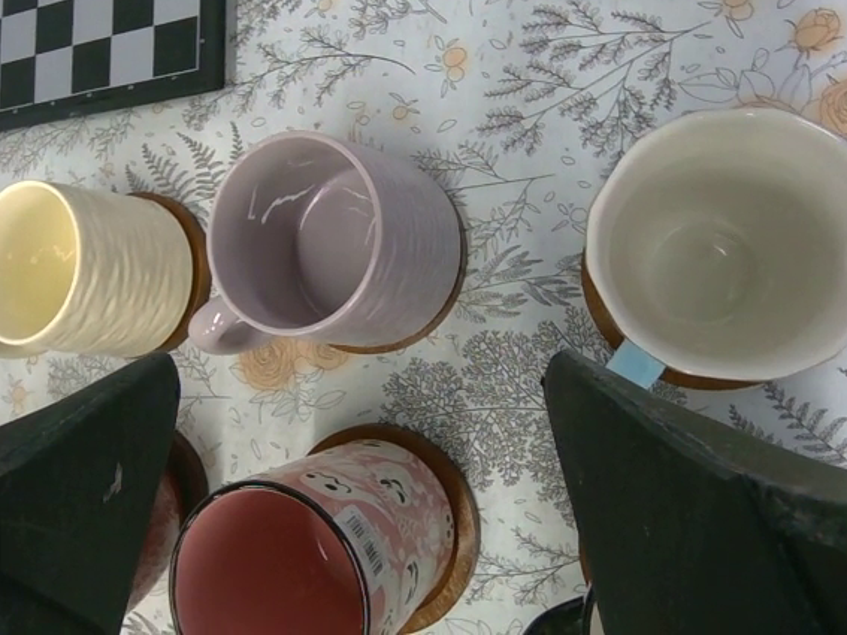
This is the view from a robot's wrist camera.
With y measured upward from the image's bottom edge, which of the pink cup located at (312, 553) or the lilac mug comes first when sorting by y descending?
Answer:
the lilac mug
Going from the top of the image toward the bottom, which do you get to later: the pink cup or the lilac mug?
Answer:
the pink cup
